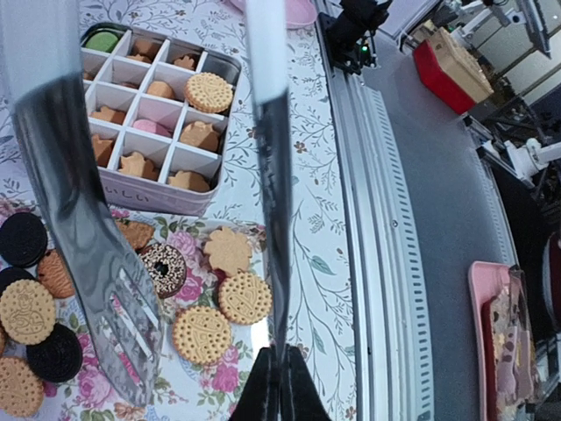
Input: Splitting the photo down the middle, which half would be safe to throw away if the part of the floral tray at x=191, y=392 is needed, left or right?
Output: right
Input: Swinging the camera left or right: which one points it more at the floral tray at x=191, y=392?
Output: left
